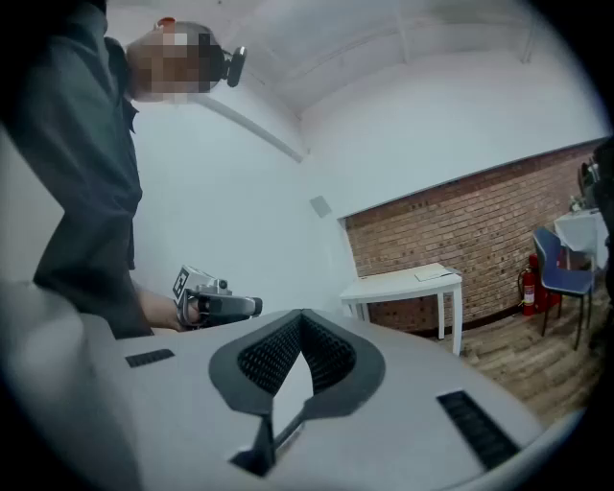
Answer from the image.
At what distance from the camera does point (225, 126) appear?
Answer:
It's roughly 0.826 metres from the lens.
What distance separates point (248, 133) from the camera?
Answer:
I'd say 1.005 metres.
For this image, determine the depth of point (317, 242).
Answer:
Its depth is about 1.374 metres.
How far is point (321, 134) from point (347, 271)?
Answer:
I'd say 1.703 metres.
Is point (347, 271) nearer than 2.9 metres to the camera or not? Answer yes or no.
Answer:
yes
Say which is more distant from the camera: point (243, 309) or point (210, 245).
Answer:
Point (210, 245) is further away.
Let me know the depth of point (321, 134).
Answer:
Roughly 1.616 metres from the viewpoint.
